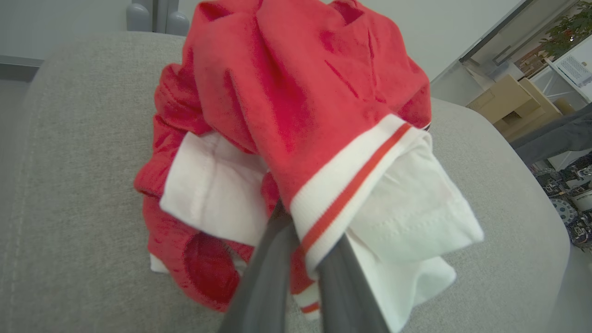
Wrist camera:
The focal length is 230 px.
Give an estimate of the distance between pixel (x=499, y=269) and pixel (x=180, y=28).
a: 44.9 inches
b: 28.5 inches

b: 28.5 inches

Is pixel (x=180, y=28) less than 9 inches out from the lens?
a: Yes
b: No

b: No

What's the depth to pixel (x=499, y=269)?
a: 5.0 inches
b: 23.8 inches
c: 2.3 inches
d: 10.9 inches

d: 10.9 inches

